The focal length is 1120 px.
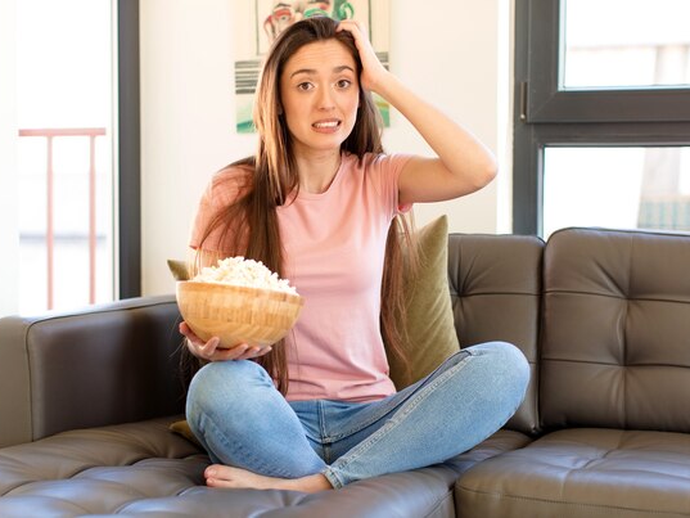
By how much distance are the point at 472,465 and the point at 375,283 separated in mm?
441

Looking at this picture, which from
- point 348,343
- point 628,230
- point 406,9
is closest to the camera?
point 348,343

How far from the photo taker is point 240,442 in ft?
6.65

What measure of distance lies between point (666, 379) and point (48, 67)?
9.88ft

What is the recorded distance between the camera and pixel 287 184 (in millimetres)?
2425

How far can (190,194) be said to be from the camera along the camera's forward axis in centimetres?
361

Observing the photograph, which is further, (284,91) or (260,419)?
(284,91)

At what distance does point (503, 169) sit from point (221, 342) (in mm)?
1497

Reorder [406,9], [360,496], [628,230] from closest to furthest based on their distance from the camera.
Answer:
[360,496]
[628,230]
[406,9]

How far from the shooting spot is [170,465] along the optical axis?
2220 millimetres

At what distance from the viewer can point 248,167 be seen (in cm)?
247

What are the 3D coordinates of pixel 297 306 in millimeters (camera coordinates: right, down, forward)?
(-88, 88, 2058)

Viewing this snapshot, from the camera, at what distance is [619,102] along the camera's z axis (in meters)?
3.21

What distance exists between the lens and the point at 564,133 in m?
3.29

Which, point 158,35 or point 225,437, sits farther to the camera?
point 158,35

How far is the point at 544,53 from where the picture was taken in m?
3.28

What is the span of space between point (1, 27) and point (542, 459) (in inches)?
62.2

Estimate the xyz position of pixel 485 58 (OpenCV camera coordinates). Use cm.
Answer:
(41, -58, 325)

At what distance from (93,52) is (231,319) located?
2.68m

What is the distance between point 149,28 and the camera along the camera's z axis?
3637 mm

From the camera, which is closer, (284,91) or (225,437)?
(225,437)

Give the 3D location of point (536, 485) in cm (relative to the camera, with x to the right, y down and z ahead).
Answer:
(36, 43, 211)

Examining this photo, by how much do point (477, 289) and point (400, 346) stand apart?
34 cm
